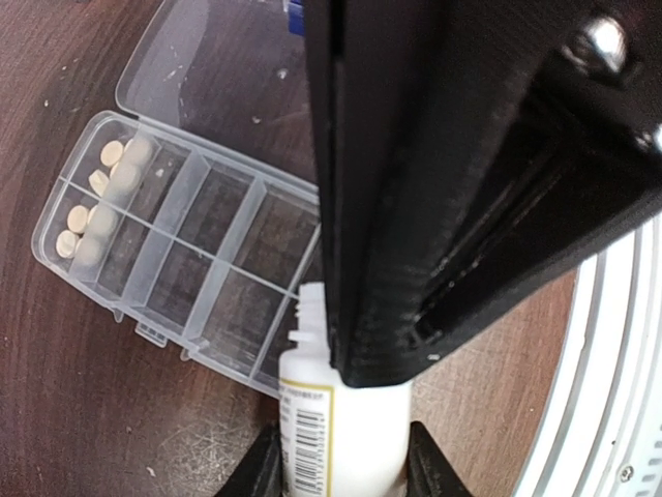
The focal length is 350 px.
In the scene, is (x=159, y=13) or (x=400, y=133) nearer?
(x=400, y=133)

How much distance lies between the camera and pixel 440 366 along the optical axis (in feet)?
0.409

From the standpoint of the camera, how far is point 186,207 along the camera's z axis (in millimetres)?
122

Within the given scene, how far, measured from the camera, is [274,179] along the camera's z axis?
0.124 metres

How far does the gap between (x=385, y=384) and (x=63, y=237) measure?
0.136 metres

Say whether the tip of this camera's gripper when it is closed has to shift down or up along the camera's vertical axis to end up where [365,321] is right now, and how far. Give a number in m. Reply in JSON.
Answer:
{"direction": "up", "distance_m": 0.044}

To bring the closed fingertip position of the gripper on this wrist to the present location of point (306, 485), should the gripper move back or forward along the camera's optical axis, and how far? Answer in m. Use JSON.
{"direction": "back", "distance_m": 0.028}

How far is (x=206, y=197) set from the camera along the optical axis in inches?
4.86

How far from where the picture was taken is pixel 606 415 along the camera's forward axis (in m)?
0.128

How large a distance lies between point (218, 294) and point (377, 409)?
0.075m

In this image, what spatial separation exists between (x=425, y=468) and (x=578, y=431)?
4.57 inches

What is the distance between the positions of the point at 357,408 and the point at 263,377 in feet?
0.192

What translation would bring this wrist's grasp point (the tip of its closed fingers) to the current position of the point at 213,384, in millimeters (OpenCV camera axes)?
(-48, -7, 24)

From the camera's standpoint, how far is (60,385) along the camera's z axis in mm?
109

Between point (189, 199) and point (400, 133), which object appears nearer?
point (400, 133)

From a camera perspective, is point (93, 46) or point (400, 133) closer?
point (400, 133)

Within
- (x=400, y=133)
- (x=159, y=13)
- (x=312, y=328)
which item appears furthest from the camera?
(x=159, y=13)

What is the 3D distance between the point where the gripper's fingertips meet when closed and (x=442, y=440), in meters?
0.052

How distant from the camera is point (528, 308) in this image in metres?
0.131

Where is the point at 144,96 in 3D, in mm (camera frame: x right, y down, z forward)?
(-87, -72, 127)

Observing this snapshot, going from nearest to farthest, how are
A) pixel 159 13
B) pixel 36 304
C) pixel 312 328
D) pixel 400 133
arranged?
1. pixel 400 133
2. pixel 312 328
3. pixel 36 304
4. pixel 159 13

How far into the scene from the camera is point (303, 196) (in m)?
0.126

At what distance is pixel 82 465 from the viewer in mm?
105

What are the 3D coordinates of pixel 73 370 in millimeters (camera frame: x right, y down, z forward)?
(-111, 46, 111)

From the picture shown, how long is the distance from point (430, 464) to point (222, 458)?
0.276 ft

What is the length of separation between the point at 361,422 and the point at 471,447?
0.280 feet

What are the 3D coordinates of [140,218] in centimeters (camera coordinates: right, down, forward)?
(-7.8, -1.6, 12.0)
